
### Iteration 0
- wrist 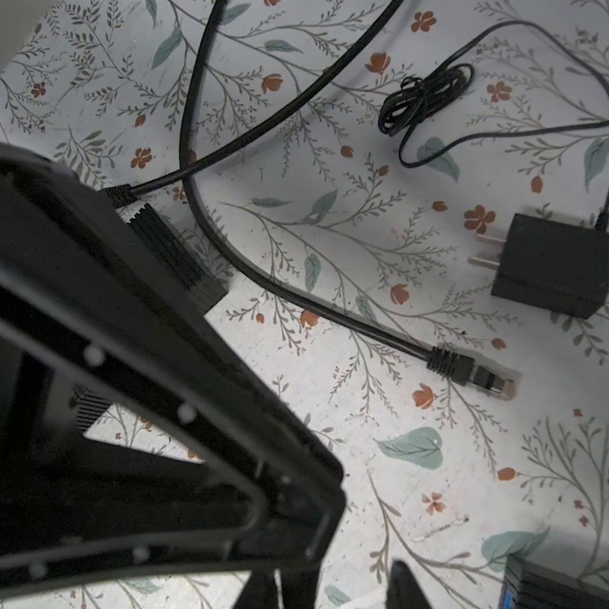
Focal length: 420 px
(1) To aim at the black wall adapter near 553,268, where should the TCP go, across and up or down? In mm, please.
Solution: Right: 108 mm, up: 26 mm.
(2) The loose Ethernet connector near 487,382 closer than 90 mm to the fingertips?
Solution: Nope.

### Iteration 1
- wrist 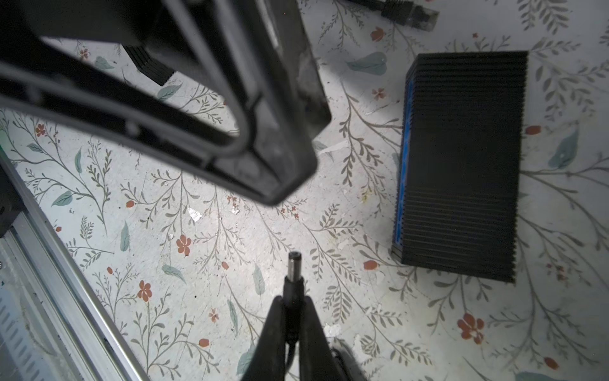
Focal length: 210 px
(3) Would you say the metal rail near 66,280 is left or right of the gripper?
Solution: Left.

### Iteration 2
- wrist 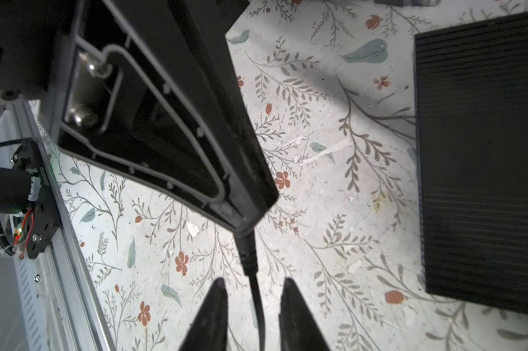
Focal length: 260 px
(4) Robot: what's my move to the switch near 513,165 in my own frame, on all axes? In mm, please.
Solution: Right: 127 mm, up: 21 mm, forward: 46 mm.

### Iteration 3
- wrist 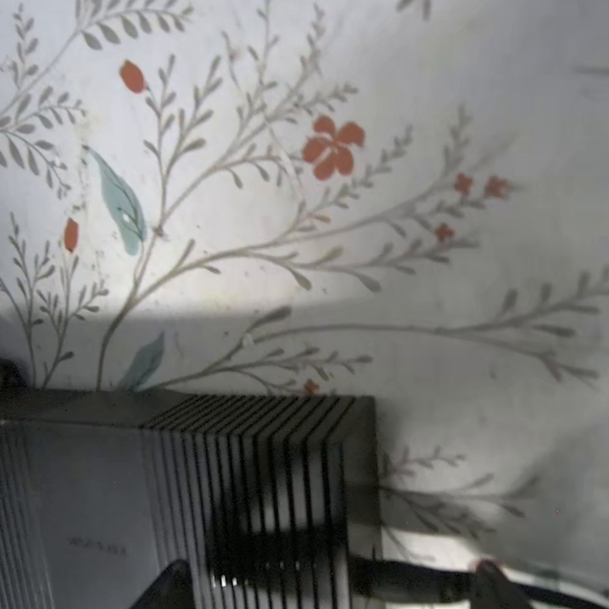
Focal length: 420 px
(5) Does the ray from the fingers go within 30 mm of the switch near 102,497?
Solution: Nope.
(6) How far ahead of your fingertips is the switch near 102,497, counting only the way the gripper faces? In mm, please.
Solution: ~21 mm.
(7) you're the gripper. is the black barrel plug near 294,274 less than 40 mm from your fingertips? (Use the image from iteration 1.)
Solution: Yep.
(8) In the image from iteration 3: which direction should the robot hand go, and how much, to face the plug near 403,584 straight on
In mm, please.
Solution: Right: 19 mm, down: 11 mm.
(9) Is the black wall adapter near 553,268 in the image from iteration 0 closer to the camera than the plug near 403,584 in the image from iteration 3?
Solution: Nope.
